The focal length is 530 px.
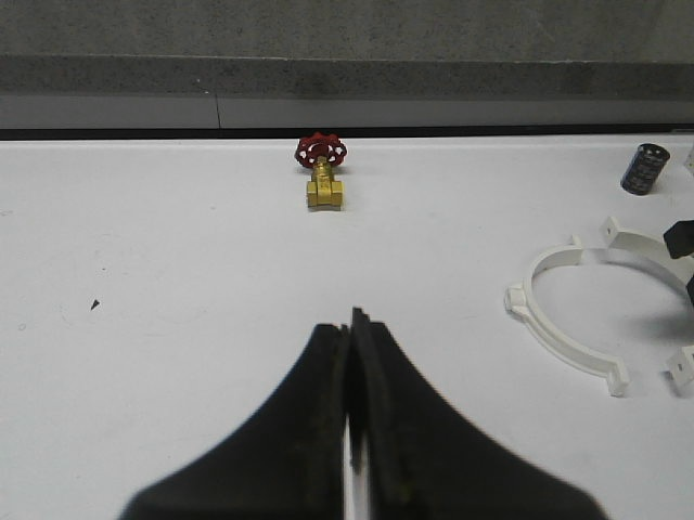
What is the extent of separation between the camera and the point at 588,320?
0.43 metres

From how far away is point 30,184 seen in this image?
519 mm

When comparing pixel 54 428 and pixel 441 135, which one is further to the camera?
pixel 441 135

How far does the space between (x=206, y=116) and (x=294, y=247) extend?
20.0 centimetres

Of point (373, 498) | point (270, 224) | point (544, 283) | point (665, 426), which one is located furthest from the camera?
point (270, 224)

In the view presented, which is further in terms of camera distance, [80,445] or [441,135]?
[441,135]

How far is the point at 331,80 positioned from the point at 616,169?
0.33m

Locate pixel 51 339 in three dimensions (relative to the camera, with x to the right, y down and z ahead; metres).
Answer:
(-0.218, 0.076, 0.394)

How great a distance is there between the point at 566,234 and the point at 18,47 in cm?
55.1

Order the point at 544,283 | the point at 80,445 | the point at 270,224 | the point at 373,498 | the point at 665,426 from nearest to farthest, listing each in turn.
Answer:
the point at 373,498 → the point at 80,445 → the point at 665,426 → the point at 544,283 → the point at 270,224

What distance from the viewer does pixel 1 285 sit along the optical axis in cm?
42.8

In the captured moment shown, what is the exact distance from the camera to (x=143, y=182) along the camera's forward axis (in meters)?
0.53

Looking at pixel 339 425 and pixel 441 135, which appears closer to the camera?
pixel 339 425

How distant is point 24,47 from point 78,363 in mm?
323

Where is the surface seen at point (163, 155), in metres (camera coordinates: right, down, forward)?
(-0.196, -0.085, 0.565)

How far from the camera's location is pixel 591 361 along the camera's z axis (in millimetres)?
393

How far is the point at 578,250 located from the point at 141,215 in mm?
397

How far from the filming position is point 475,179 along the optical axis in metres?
0.56

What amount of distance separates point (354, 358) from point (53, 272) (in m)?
0.41

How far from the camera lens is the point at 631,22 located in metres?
0.64

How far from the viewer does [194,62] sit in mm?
524

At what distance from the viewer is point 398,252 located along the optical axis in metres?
0.48

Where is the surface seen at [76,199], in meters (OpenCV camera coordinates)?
(-0.257, -0.034, 0.507)
